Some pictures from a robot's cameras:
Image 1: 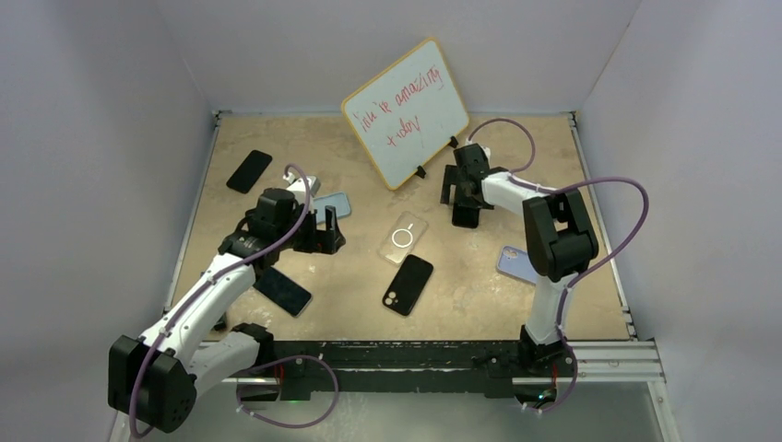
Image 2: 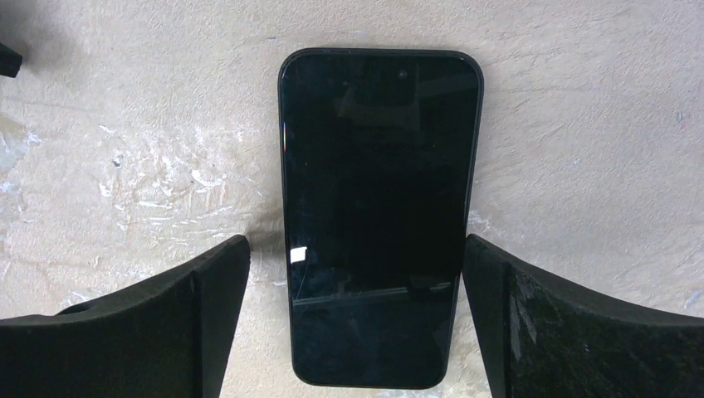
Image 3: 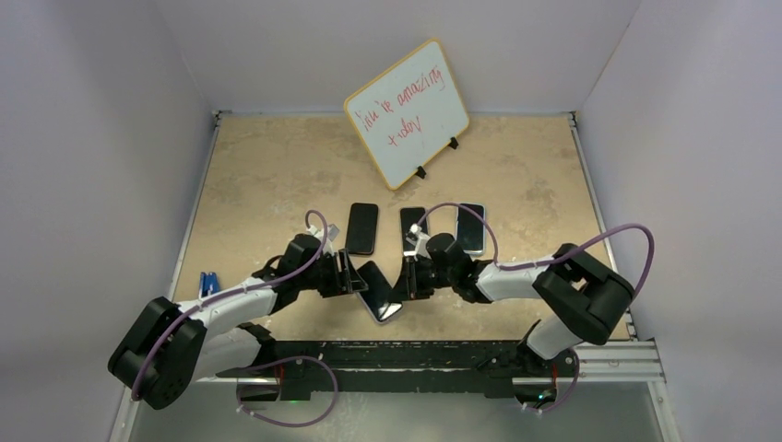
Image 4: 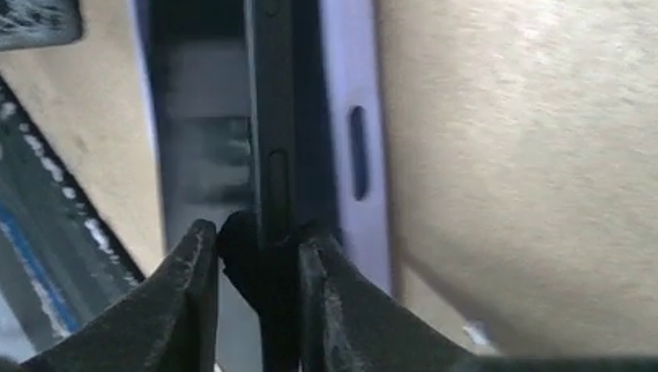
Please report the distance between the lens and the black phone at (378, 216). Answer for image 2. Roughly 14.3 centimetres.
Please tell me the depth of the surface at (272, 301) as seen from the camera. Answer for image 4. Roughly 14.0 centimetres.
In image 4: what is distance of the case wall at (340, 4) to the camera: Roughly 13.0 centimetres.
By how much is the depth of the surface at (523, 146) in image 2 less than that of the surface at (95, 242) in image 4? 11.6 centimetres.
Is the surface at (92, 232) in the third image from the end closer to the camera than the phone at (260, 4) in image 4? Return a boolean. False
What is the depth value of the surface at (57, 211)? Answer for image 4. Roughly 27.2 centimetres.
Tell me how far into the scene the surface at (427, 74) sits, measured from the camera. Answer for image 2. Roughly 12.6 centimetres.
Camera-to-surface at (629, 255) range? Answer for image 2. Roughly 15.5 centimetres.
